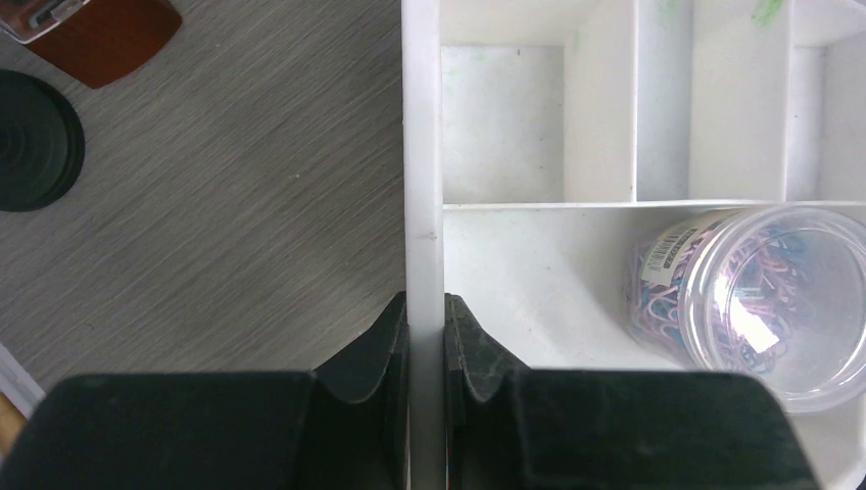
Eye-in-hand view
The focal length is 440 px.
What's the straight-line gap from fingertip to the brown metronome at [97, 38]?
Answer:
The fingertips are 32.9 centimeters from the brown metronome at [97, 38].
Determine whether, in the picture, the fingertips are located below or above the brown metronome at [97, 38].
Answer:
In the picture, the fingertips are below the brown metronome at [97, 38].
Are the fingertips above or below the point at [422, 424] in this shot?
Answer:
In the shot, the fingertips are above the point at [422, 424].
